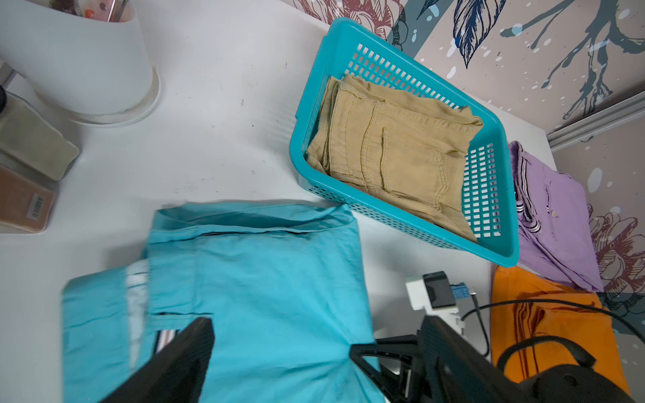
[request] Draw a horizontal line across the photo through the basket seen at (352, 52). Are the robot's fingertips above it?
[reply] no
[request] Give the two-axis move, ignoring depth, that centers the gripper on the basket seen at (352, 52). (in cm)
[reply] right 5.5 centimetres, up 11.9 centimetres
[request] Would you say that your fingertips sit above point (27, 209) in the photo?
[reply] no
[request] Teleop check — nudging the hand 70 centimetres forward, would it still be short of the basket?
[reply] no
